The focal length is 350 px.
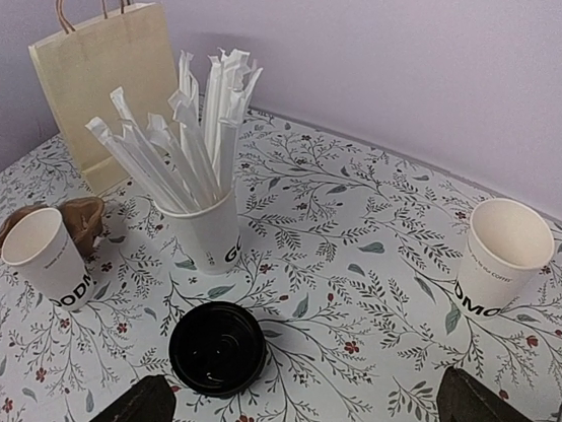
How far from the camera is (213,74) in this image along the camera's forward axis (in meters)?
0.317

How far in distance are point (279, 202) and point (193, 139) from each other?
0.247 meters

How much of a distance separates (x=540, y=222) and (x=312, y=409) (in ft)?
0.910

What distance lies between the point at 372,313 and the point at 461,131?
1.050 feet

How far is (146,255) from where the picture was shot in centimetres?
43.2

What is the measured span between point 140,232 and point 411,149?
448 mm

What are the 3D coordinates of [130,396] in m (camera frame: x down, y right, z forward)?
(0.050, -0.041, 0.079)

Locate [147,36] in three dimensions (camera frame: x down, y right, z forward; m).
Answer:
(-0.276, -0.213, 0.473)

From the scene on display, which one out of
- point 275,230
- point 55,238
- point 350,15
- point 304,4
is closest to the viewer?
point 55,238

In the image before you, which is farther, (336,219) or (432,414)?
(336,219)

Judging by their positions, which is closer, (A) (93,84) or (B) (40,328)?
(B) (40,328)

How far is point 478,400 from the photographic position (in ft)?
0.220

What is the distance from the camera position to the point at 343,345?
319mm

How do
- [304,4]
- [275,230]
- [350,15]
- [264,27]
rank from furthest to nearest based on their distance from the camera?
1. [264,27]
2. [304,4]
3. [350,15]
4. [275,230]

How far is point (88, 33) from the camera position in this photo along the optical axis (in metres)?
0.408

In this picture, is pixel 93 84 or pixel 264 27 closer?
pixel 93 84

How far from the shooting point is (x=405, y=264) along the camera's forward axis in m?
0.383

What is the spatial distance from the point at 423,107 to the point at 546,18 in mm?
237

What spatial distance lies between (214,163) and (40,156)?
2.126 feet

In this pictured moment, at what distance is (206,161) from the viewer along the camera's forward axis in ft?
0.903

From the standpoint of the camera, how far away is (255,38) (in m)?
0.625

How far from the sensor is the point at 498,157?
449mm

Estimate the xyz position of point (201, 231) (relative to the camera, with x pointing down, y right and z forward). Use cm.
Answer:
(2.0, -7.9, 33.7)
